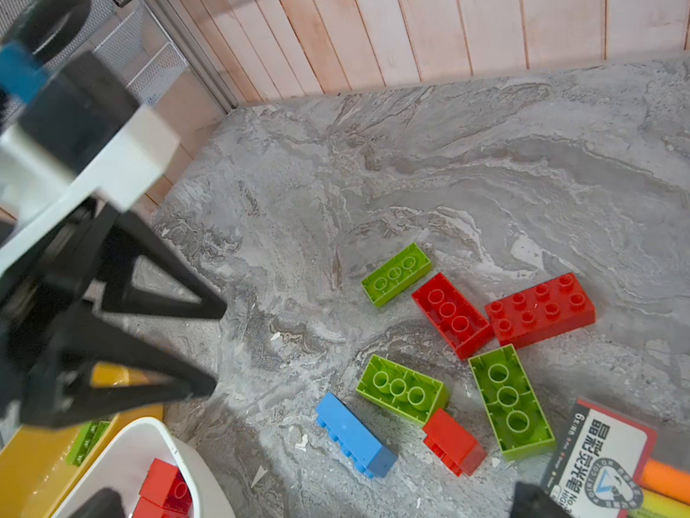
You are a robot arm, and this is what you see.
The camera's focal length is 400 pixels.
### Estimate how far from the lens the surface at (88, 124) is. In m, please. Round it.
About 0.13 m.

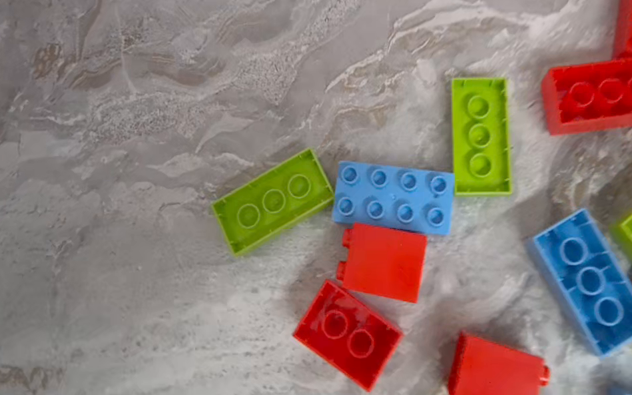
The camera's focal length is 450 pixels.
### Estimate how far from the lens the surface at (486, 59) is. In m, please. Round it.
About 0.26 m.

